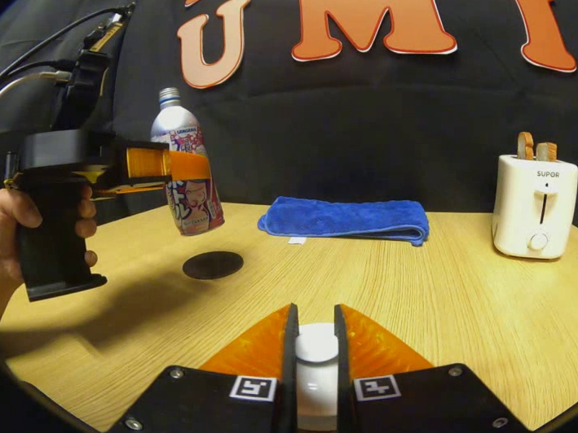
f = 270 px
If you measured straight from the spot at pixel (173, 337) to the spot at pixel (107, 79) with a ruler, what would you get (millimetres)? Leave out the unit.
1135
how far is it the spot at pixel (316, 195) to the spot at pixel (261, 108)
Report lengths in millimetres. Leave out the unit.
274
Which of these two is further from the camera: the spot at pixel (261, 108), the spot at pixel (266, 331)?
spot at pixel (261, 108)
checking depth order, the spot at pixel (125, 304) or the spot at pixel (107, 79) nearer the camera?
spot at pixel (125, 304)
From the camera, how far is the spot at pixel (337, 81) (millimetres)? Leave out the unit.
471
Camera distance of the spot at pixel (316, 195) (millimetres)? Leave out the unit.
608
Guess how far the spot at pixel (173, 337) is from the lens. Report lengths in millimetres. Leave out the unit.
229
